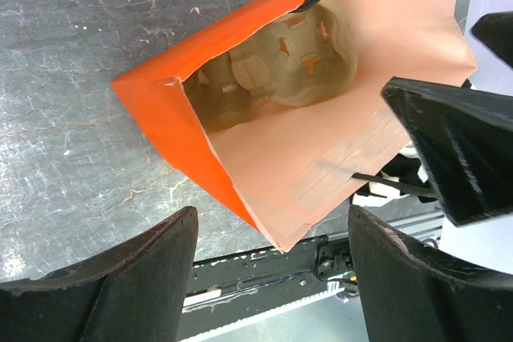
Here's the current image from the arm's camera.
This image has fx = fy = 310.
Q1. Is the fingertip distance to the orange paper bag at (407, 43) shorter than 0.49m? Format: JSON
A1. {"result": true}

